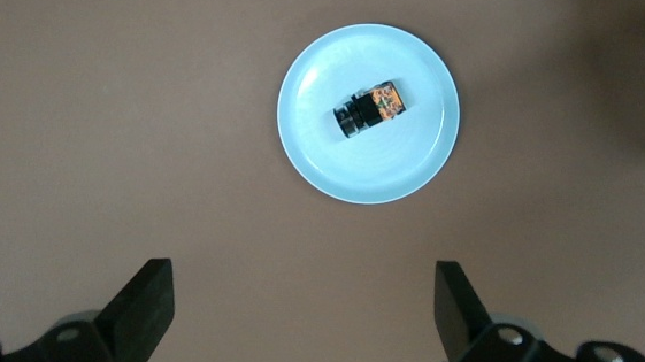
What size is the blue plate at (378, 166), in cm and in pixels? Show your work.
Physical span ≈ 18.6 cm
Opposite edges: (287, 154), (448, 73)
Apparent span = √((448 − 287)² + (154 − 73)²) = 180 px
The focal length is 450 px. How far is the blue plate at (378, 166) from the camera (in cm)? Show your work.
Depth = focal length × physical span / apparent span = 450 × 18.6 / 180 = 46.5 cm
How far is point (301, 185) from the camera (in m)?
0.49
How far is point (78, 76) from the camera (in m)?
0.49
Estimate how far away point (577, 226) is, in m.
0.47
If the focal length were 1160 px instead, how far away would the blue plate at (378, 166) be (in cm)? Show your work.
Depth = focal length × physical span / apparent span = 1160 × 18.6 / 180 = 119.9 cm
